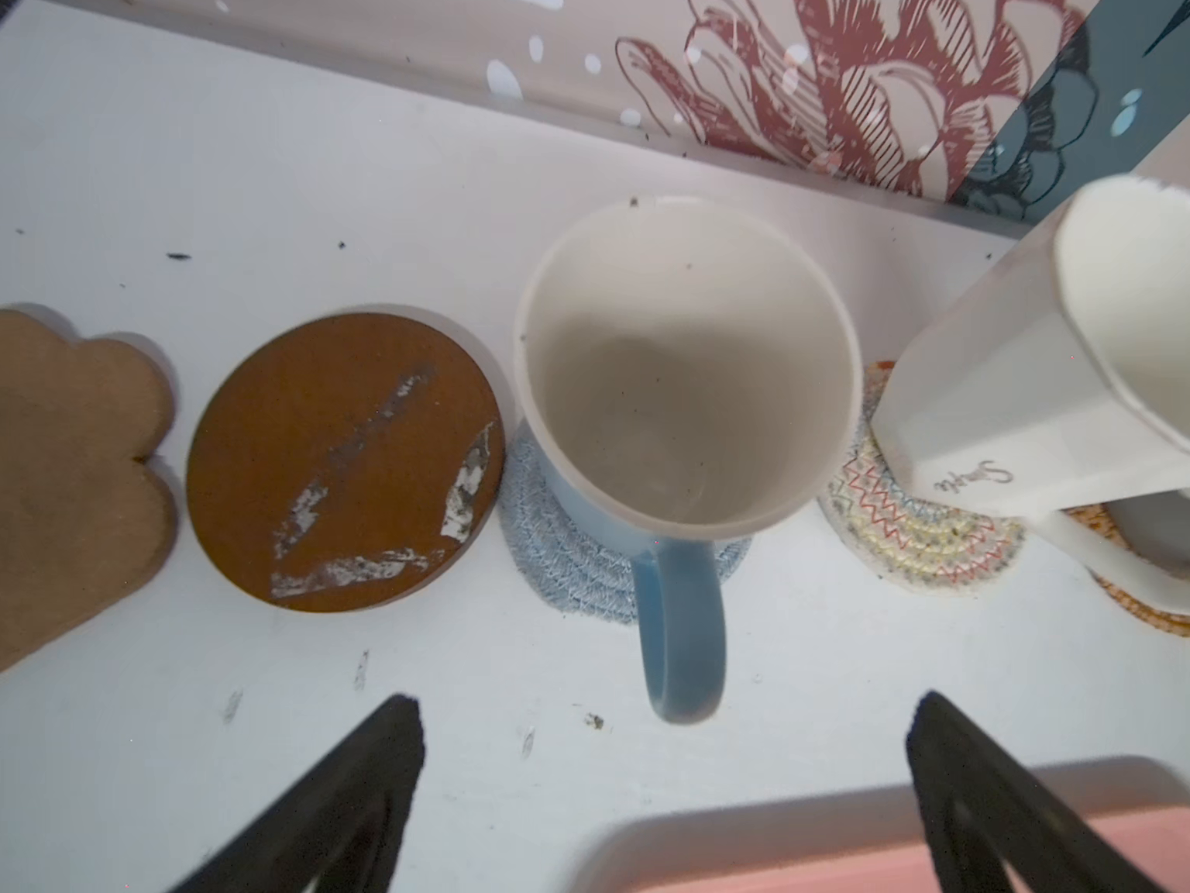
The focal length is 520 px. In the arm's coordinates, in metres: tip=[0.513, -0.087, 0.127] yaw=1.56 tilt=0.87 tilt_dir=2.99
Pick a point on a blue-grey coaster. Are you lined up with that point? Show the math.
Blue-grey coaster: pixel (565, 560)
Spot straight below the gripper: (606, 685)
Error right in the image ≈ -0.017 m
Error up in the image ≈ 0.042 m
Image right, in the arm's axes = (cos(yaw), sin(yaw)) = (cos(1.56), sin(1.56)) = (0.011, 1.000)
Image up, in the arm's axes = (-sin(yaw), cos(yaw)) = (-1.000, 0.011)
Move = error right × image right + error up × image up = -0.017 × (0.011, 1.000) + 0.042 × (-1.000, 0.011) = (-0.042, -0.017) m
Goal = tip + move = (0.513, -0.087) + (-0.042, -0.017) = (0.471, -0.104) m
Distance to move = √((-0.042)² + (-0.017)²) = 0.045 m
Lined up (within 0.02 m)? 0.045 ≥ 0.02, so no
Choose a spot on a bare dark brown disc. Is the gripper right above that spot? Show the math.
Bare dark brown disc: pixel (345, 463)
Spot straight below the gripper: (606, 685)
Error right in the image ≈ -0.101 m
Error up in the image ≈ 0.073 m
Image right, in the arm's axes = (cos(yaw), sin(yaw)) = (cos(1.56), sin(1.56)) = (0.011, 1.000)
Image up, in the arm's axes = (-sin(yaw), cos(yaw)) = (-1.000, 0.011)
Move = error right × image right + error up × image up = -0.101 × (0.011, 1.000) + 0.073 × (-1.000, 0.011) = (-0.074, -0.100) m
Goal = tip + move = (0.513, -0.087) + (-0.074, -0.100) = (0.439, -0.187) m
Distance to move = √((-0.074)² + (-0.100)²) = 0.124 m
Lined up (within 0.02 m)? 0.124 ≥ 0.02, so no
